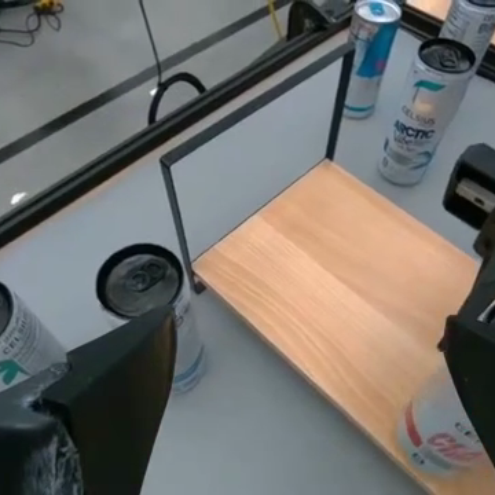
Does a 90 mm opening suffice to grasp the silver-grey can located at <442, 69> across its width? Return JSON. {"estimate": true}
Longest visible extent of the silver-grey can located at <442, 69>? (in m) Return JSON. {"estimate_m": 0.157}
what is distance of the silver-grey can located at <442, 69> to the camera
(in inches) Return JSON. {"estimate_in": 15.9}
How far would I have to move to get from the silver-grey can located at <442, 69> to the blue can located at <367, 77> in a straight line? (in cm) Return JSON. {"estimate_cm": 14.2}
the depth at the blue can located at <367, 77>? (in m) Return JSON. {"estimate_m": 0.534}
